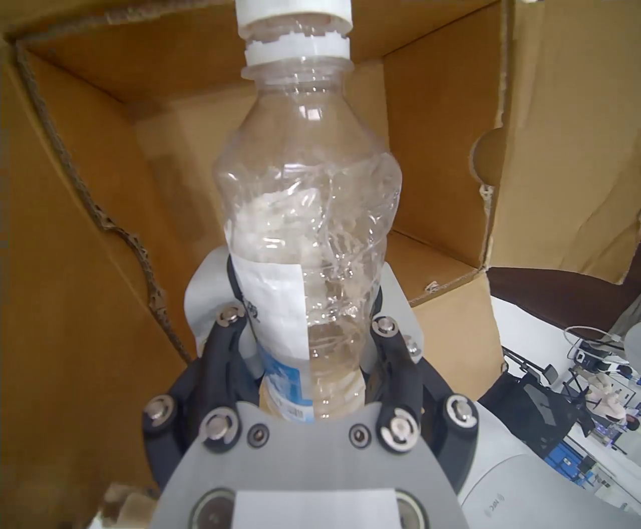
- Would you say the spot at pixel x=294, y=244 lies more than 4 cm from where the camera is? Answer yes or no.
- yes
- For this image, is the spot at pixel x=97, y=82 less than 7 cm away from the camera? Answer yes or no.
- no
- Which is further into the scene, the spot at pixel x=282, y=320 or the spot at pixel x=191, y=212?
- the spot at pixel x=191, y=212
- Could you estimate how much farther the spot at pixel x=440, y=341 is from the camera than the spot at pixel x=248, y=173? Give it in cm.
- approx. 16.5 cm
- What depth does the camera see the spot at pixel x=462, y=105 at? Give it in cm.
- approx. 21.1 cm
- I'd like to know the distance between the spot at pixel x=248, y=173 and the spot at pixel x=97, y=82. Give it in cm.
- approx. 18.3 cm
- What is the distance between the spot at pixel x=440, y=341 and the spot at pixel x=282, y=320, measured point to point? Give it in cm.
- approx. 21.2 cm
